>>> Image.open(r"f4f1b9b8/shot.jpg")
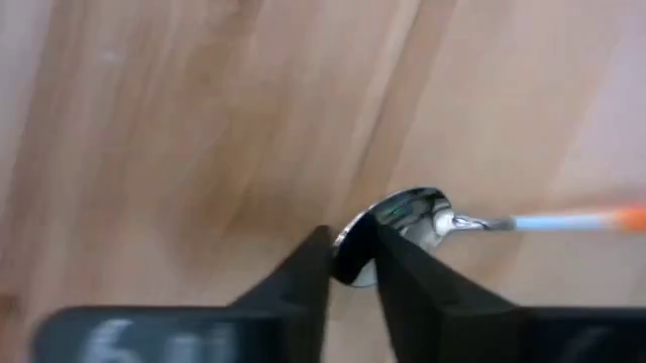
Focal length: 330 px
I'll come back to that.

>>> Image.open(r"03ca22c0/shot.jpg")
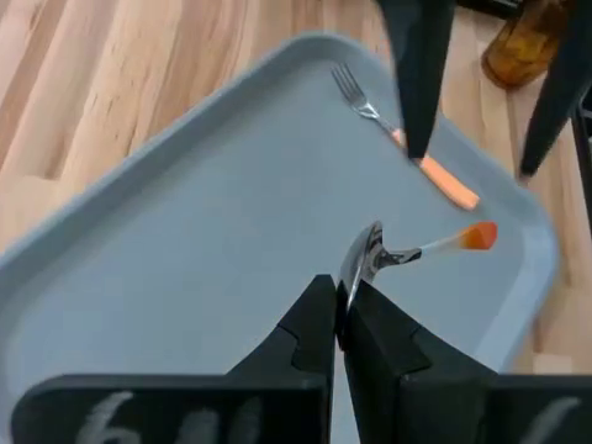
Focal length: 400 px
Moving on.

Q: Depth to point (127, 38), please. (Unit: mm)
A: About 387 mm.
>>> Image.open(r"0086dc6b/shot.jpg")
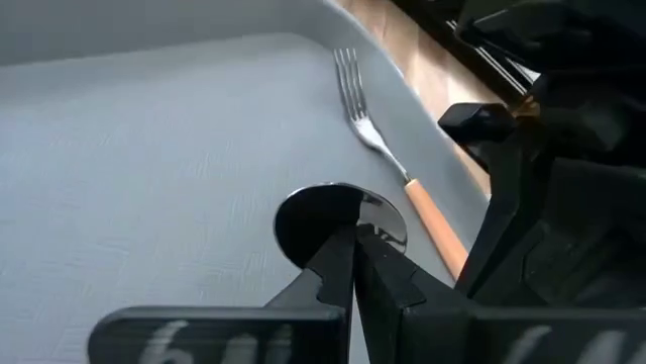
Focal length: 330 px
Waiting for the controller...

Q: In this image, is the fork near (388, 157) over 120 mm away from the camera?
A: Yep.
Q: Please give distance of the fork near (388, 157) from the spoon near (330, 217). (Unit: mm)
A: About 111 mm.
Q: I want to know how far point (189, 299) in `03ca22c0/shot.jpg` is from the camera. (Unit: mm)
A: About 320 mm.
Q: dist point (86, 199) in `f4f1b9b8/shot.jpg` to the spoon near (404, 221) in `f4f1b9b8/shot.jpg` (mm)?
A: About 95 mm.
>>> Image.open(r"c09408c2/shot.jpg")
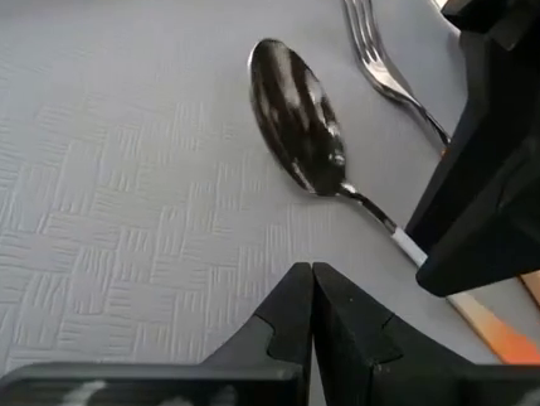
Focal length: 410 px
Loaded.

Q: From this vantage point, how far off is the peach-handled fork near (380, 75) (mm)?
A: About 182 mm.
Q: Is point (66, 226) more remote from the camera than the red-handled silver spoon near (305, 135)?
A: Nope.
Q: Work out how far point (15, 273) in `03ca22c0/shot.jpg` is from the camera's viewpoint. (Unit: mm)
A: About 288 mm.
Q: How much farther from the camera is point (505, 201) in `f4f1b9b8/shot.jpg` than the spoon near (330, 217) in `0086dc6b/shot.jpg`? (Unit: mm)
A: 24 mm.
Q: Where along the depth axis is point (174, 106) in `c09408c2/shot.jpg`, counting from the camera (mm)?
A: About 124 mm.
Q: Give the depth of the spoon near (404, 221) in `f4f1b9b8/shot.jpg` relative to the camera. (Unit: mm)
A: About 113 mm.
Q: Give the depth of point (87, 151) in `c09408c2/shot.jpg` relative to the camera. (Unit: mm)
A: About 105 mm.
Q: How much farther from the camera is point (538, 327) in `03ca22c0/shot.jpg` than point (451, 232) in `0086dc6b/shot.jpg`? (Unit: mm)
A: 181 mm.
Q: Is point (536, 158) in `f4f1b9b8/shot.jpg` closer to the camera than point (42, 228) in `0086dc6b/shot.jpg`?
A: Nope.
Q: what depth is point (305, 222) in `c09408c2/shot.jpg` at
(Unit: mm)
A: About 132 mm.
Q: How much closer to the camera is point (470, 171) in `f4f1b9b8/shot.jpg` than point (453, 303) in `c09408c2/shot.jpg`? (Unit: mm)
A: 28 mm.
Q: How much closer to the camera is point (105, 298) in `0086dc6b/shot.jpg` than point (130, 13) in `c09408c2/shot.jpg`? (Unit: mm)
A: 28 mm.
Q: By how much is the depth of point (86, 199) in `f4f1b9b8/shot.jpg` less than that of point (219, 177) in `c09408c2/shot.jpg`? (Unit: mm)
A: 36 mm.
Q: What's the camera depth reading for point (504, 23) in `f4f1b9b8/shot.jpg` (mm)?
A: About 115 mm.
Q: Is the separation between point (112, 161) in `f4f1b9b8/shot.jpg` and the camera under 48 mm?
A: Nope.
